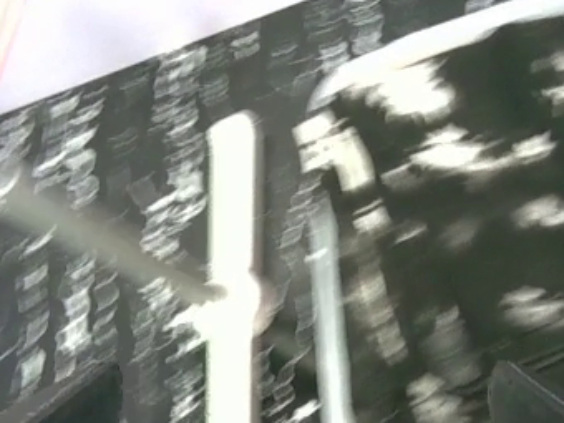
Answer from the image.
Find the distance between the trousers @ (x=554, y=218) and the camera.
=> ~35 centimetres
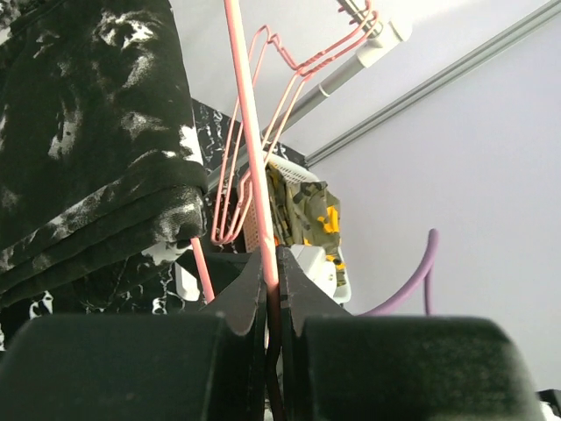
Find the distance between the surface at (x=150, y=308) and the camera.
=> ~54 centimetres
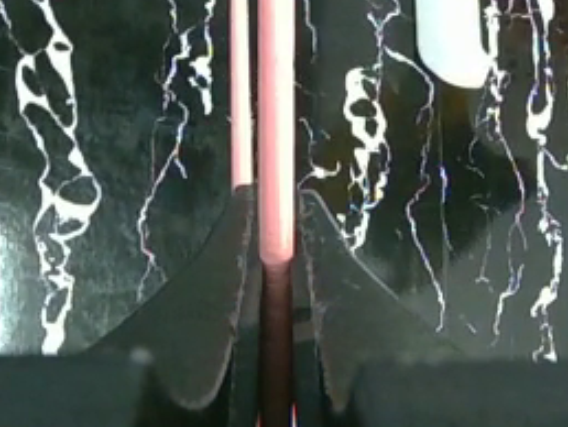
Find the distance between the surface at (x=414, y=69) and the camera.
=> ~46 centimetres
